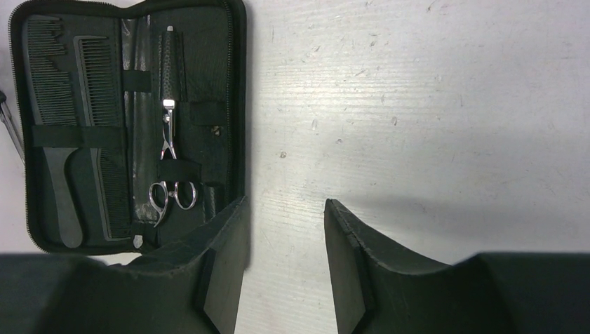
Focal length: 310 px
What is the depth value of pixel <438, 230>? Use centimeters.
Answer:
Around 19.2 centimeters.
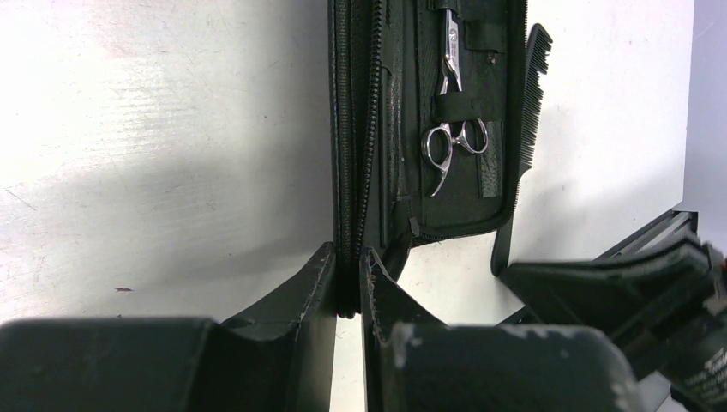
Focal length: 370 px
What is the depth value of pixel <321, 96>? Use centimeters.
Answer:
Around 19.1 centimeters.
